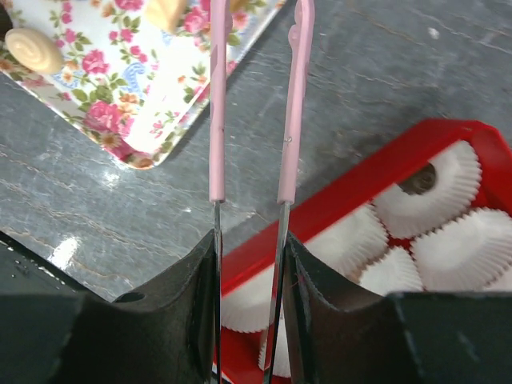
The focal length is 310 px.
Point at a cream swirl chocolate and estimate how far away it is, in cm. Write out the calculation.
Position in the image: (31, 50)
Opposite edges: (22, 64), (46, 36)
Size in pixels = sqrt((46 - 22)^2 + (64 - 36)^2) = 37 px
Actual size: about 2.7 cm
Depth = focal length * actual size / size in pixels = 310 * 2.7 / 37 = 22.6 cm
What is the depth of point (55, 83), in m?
0.240
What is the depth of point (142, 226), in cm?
27.3
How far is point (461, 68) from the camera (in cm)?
23.2
